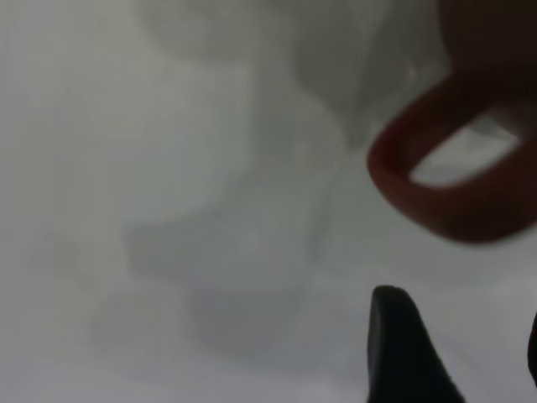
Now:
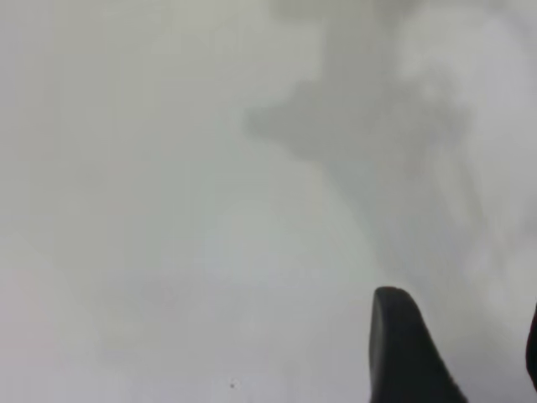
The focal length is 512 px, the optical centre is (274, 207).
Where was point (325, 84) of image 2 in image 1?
out of view
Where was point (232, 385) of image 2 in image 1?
out of view
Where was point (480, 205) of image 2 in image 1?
out of view
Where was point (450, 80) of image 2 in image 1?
out of view
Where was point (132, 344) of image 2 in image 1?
out of view
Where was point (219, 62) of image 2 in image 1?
out of view
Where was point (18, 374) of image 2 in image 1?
out of view
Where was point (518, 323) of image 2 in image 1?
out of view
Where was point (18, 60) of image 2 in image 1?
out of view
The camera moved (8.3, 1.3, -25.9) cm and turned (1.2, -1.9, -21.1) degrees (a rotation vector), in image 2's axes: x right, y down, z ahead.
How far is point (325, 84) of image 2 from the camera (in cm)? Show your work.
Same point in image 1: out of view, so can't triangulate
Depth by eye ≈ 39.4 cm
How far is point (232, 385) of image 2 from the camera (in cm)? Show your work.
Same point in image 1: out of view, so can't triangulate
Depth by eye ≈ 51.6 cm
